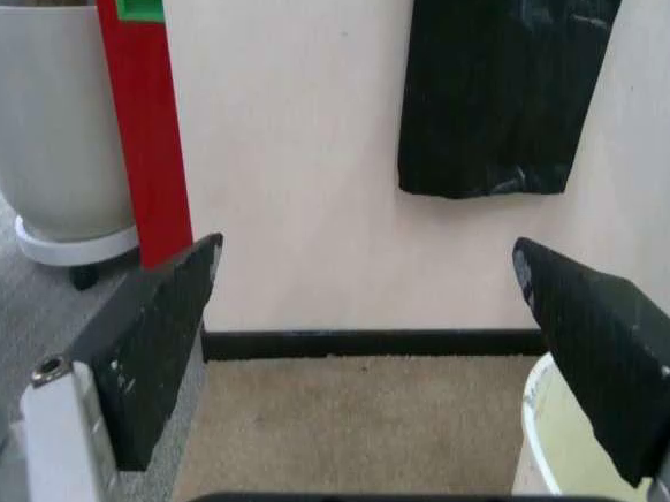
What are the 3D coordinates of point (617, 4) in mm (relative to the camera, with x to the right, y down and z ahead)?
(429, -281, 556)

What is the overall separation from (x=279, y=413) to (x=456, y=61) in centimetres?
56.1

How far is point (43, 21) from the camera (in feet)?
2.317

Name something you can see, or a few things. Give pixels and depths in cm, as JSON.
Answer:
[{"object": "garbage bag", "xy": [505, 71], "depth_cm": 56.6}]

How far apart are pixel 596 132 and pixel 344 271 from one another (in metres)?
0.495

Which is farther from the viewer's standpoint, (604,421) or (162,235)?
(162,235)

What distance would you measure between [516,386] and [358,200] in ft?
1.485

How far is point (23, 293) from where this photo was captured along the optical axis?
0.934 meters

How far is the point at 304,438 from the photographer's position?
689 mm

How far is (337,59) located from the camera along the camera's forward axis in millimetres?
596

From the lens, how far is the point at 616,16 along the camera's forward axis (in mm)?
589

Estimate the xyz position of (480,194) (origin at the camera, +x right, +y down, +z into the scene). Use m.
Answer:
(0.256, -0.075, 0.652)

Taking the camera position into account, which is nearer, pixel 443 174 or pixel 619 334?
pixel 619 334

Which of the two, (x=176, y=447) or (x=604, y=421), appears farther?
(x=176, y=447)

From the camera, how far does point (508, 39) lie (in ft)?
1.795

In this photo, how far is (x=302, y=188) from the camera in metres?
0.677

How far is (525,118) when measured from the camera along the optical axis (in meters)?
0.603

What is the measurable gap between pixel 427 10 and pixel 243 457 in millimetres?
625
